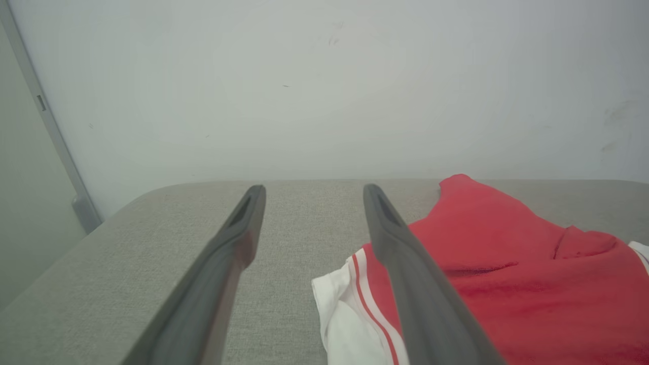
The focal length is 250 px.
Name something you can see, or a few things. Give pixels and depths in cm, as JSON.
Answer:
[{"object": "sleeve", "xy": [345, 314], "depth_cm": 22.2}]

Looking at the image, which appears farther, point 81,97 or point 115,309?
point 81,97

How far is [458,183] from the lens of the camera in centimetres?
41.2

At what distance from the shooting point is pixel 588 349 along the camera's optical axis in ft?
0.605

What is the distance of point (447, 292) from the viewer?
61 mm

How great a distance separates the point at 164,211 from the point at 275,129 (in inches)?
12.42

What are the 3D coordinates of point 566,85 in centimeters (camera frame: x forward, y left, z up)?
(57.3, -58.6, 21.2)

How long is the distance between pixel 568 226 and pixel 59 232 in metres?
1.095

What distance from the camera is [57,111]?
615 millimetres

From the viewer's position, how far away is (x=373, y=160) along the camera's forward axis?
2.155 ft

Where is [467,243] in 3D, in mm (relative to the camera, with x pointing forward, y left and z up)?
(290, -169, -83)

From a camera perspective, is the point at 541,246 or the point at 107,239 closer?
the point at 541,246

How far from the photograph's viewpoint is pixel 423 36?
1.770 feet

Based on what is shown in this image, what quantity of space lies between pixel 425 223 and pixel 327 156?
1.191ft

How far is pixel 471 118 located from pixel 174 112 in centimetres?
73.9

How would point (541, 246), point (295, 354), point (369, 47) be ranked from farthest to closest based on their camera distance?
point (369, 47) > point (541, 246) > point (295, 354)

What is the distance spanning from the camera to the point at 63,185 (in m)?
0.646

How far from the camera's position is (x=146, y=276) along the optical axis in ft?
0.906
